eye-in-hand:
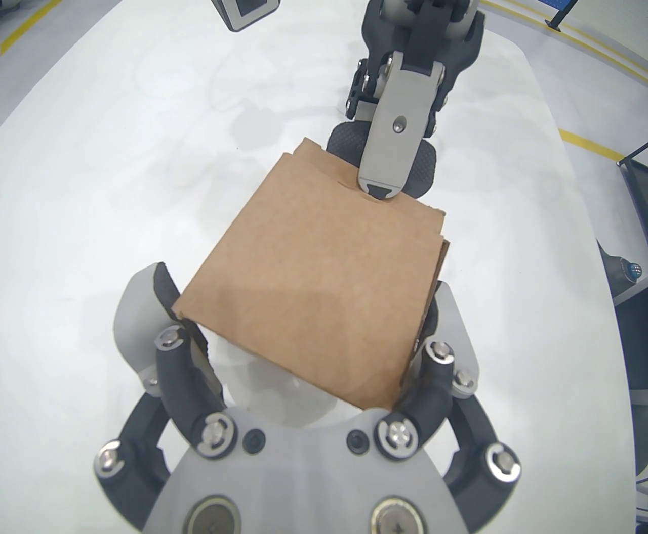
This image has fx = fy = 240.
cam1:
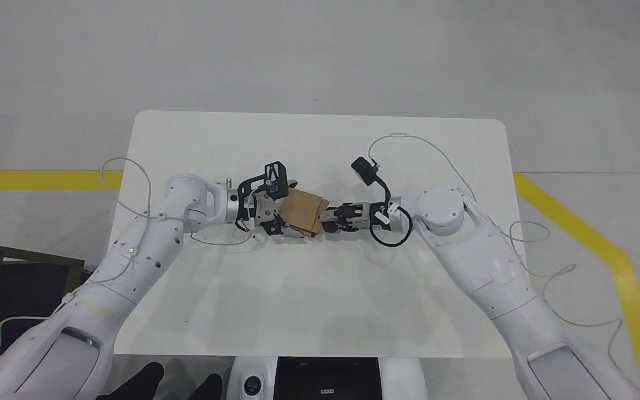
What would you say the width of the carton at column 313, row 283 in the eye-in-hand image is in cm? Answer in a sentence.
A grasp on the carton at column 313, row 283 in the eye-in-hand image requires a jaw opening of about 8.5 centimeters.
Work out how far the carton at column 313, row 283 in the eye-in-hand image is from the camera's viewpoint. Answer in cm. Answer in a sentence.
The carton at column 313, row 283 in the eye-in-hand image sits 9.2 centimeters from the camera.
